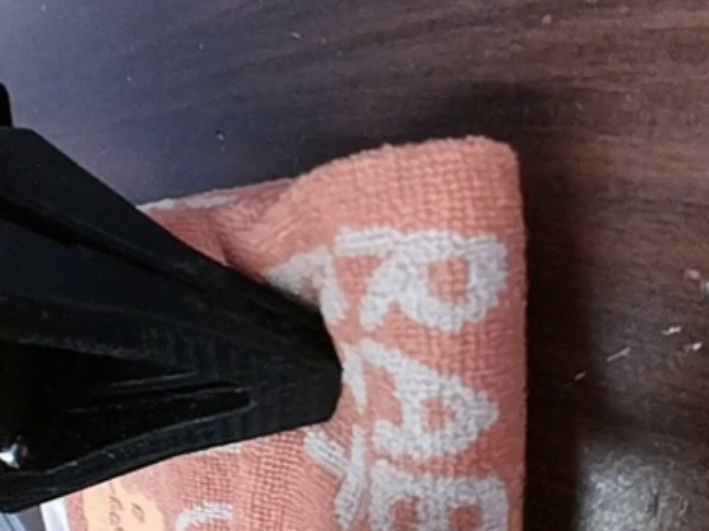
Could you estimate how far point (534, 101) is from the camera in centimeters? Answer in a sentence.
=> I'd say 10.0 cm.
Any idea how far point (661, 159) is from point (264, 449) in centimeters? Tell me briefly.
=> About 9.2 cm, straight-line.
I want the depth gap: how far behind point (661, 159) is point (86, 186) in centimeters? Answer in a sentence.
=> It's 2.2 cm farther away.
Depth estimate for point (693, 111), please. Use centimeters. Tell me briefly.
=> Roughly 8.1 cm.
